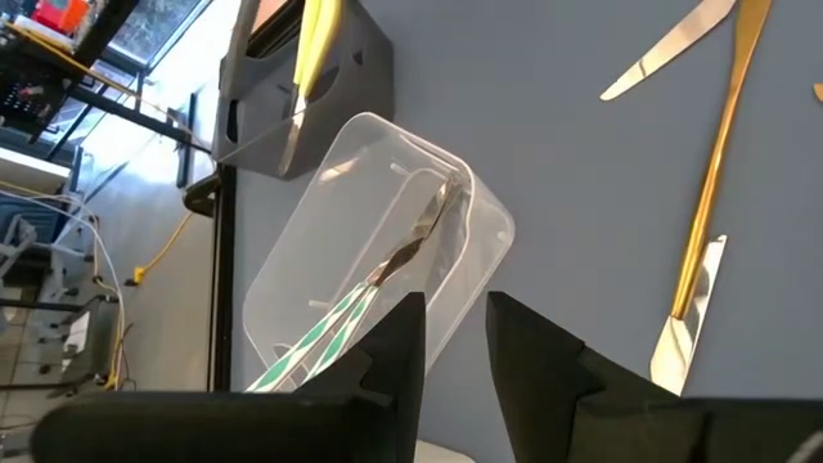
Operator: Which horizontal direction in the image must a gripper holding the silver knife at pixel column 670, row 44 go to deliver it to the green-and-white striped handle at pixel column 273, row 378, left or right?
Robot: Left.
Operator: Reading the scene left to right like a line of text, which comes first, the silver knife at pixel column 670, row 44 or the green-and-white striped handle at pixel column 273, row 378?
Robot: The green-and-white striped handle.
